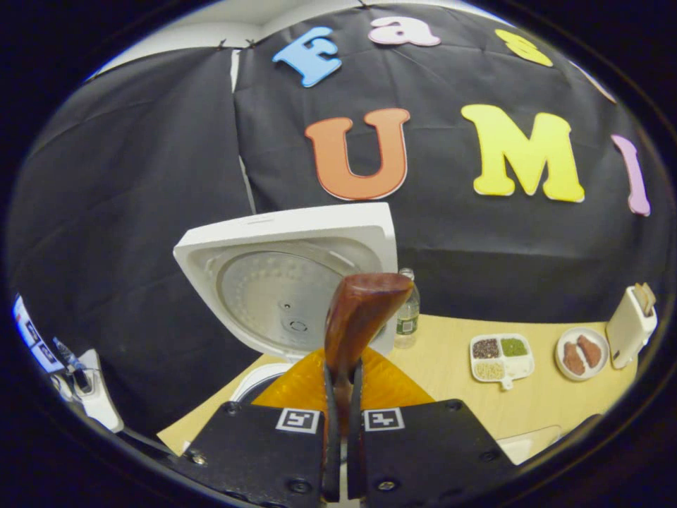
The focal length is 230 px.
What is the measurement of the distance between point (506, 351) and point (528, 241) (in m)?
0.34

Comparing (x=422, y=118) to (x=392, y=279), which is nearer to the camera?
(x=392, y=279)

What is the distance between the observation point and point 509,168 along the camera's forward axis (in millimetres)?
445

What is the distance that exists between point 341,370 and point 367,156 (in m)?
0.62

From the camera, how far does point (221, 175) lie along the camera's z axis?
2.009 feet

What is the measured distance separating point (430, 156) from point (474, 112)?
0.22 meters

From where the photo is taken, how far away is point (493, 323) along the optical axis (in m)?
0.49

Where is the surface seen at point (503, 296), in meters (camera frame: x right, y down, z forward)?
(0.492, 0.142, 0.538)

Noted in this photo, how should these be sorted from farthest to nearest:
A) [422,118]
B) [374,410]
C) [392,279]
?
[422,118] → [392,279] → [374,410]

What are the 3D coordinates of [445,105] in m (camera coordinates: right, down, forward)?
(0.300, -0.477, 0.454)

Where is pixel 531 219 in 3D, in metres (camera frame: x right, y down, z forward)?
(0.528, -0.112, 0.447)

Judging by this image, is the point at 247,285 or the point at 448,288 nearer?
the point at 247,285

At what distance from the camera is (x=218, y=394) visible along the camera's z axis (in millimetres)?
362

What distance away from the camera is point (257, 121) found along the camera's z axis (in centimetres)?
64.1

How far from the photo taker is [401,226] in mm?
626

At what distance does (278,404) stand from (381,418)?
0.144 feet

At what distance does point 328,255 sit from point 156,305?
3.056 ft

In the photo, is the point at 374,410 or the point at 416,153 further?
the point at 416,153

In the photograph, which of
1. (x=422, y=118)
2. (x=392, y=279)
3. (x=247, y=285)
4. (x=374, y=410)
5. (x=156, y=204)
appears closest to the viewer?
(x=374, y=410)

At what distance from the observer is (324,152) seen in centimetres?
63.0

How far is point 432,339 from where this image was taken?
0.50m

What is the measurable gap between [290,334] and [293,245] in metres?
0.15

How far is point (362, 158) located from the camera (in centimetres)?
59.8
